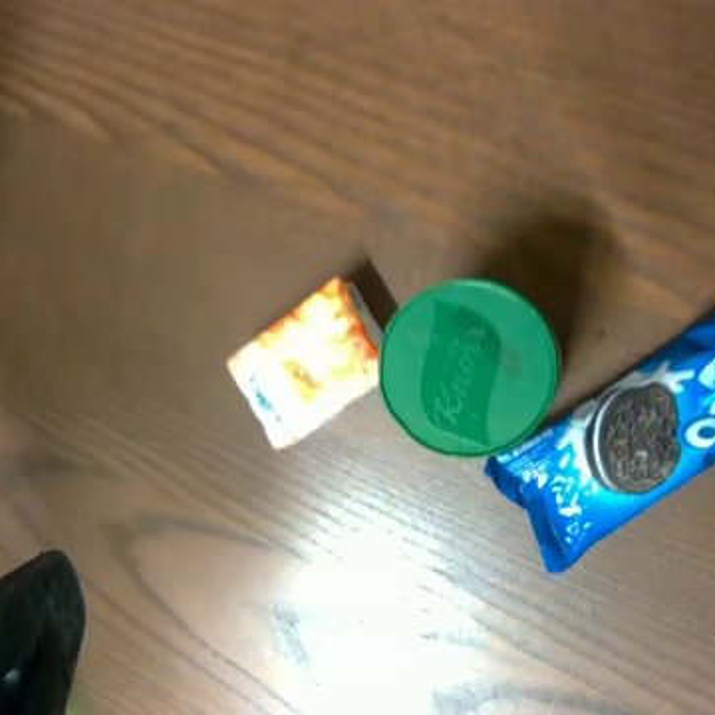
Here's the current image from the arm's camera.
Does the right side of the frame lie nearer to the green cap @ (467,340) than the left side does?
yes
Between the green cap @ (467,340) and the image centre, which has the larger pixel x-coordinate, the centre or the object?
the object
